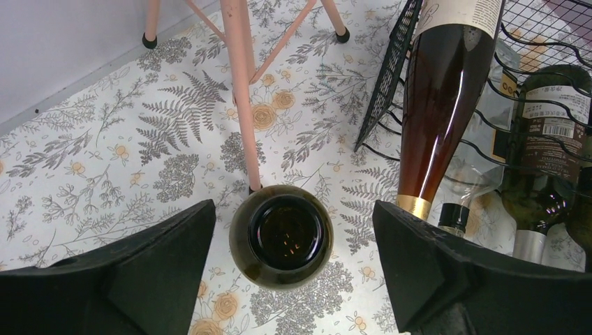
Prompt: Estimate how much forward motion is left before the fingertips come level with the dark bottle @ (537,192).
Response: around 126mm

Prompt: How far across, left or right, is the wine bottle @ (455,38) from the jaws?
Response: 143mm to the right

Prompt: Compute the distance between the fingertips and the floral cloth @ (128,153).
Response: around 339mm

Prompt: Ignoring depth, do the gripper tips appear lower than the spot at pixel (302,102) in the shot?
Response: yes

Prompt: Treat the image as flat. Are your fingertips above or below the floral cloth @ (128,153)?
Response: below

